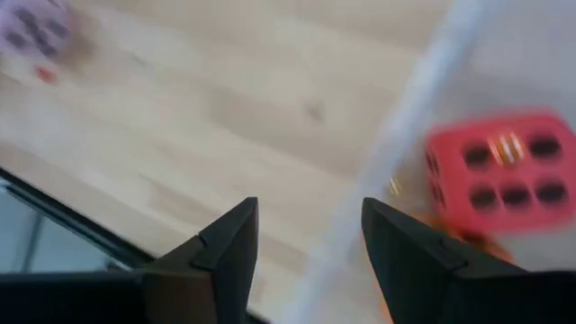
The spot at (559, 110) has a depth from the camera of 0.252 metres.
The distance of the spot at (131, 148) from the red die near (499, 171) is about 0.397 metres.
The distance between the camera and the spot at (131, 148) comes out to 0.385 metres.
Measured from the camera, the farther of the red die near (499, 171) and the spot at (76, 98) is the spot at (76, 98).
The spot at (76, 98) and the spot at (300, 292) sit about 0.401 metres from each other.
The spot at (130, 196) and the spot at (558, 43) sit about 0.487 metres from each other.
